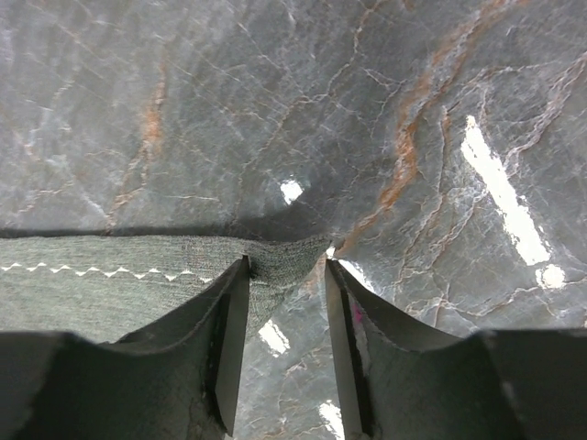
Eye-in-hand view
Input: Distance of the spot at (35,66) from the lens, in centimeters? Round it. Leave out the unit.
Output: 17
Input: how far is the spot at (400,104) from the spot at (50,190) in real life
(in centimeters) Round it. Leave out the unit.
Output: 19
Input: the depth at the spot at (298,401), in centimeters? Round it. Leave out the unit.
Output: 20
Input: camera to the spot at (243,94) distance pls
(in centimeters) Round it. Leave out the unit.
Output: 14
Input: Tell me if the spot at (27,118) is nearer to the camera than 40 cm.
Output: yep
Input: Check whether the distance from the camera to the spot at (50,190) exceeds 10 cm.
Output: yep
